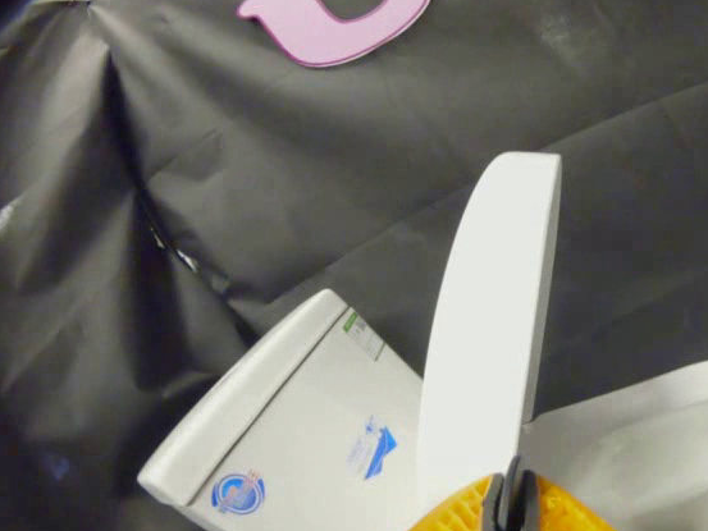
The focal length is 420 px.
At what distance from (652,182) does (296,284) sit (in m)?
0.64

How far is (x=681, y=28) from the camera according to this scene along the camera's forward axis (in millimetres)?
449

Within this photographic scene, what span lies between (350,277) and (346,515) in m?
0.47

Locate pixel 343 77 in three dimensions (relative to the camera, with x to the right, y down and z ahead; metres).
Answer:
(-0.048, -0.358, 0.649)

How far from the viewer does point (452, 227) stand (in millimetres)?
667

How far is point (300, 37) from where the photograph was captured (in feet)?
2.11

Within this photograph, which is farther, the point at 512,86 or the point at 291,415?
the point at 512,86

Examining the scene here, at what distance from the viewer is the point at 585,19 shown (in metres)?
0.50

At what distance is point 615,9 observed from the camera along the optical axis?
479 millimetres

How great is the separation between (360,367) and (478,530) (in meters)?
0.39

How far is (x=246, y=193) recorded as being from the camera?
0.75 meters

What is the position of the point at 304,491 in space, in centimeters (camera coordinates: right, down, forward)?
(-6.4, 22.3, 32.8)

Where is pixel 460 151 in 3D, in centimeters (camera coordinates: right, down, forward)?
(15.3, -20.8, 62.8)

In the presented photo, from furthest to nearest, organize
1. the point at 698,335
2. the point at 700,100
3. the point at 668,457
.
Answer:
1. the point at 698,335
2. the point at 700,100
3. the point at 668,457

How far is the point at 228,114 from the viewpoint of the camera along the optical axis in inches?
28.58

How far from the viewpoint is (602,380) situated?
0.67 m

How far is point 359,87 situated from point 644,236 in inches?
22.05

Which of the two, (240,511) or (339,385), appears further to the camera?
(339,385)

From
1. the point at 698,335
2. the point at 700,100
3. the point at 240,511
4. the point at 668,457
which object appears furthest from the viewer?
the point at 698,335

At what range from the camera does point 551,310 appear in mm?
654

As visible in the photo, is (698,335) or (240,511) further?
(698,335)

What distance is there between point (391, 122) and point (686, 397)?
0.61 m

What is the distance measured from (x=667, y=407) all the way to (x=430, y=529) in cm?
38.5
